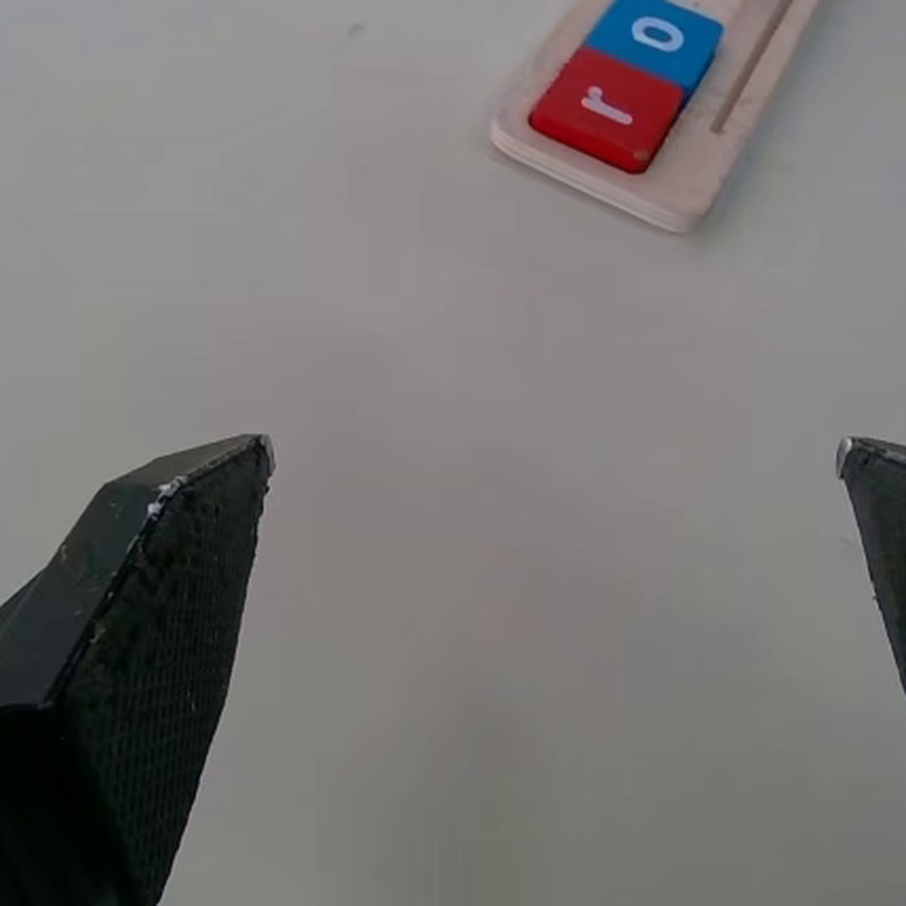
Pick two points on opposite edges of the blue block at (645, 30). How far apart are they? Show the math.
True size ~ 3.3 cm
Edge pixels: (606, 11), (711, 62)
Size in pixels = sqrt((711 - 606)**2 + (62 - 11)**2) = 117 px
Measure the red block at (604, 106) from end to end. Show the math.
True size ~ 3.2 cm
Edge pixels: (554, 84), (664, 134)
Size in pixels = sqrt((664 - 554)**2 + (134 - 84)**2) = 121 px
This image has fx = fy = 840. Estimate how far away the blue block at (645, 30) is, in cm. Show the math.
Depth = focal length * true size / size in pixels = 840 * 3.3 / 117 = 23.7 cm
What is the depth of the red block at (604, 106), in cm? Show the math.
Depth = focal length * true size / size in pixels = 840 * 3.2 / 121 = 22.2 cm
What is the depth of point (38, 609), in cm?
6.2
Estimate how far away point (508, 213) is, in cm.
20.7
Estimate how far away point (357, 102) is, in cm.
22.0
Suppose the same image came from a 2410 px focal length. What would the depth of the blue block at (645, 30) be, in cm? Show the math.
Depth = focal length * true size / size in pixels = 2410 * 3.3 / 117 = 68.0 cm
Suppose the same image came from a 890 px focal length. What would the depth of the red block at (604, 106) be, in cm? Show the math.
Depth = focal length * true size / size in pixels = 890 * 3.2 / 121 = 23.5 cm
